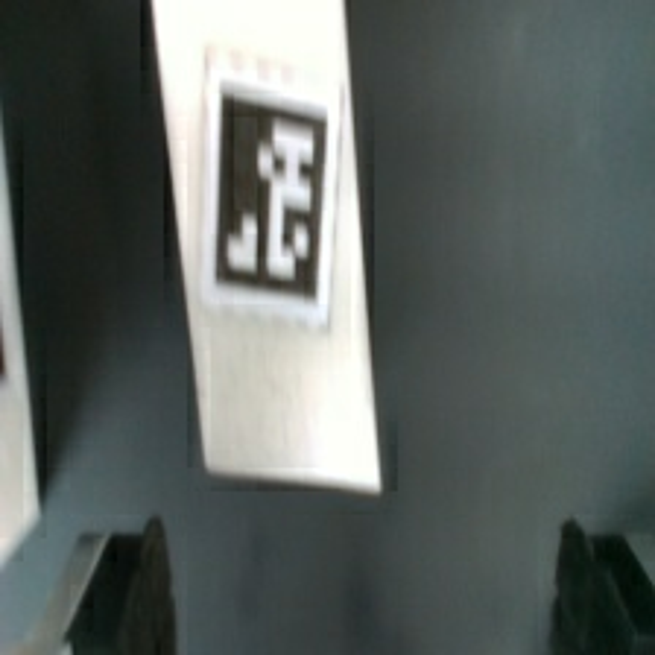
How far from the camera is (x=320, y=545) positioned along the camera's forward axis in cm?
13.0

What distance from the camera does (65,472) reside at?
0.12 meters

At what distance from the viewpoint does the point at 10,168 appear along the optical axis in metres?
0.12

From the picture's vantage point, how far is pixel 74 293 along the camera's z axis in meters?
0.12

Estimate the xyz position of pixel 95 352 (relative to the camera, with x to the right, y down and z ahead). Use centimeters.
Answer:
(-6.2, 0.4, 12.1)

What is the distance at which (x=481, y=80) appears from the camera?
12.9 cm

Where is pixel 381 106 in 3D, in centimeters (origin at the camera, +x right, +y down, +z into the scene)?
(1.4, -3.3, 12.7)

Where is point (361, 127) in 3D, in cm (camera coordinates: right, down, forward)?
(0.8, -3.0, 12.7)

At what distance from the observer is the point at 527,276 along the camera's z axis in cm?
13.4

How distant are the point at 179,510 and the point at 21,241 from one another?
55 millimetres

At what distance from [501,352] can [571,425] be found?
0.03 metres

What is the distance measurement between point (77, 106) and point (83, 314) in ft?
0.10

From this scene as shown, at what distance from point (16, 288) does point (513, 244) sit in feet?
0.43

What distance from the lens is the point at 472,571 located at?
0.446ft

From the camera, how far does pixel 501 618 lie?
13.7cm

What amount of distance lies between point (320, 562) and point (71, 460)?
0.07 meters

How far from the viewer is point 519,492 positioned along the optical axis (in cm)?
13.7

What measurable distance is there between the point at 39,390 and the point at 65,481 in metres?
0.01
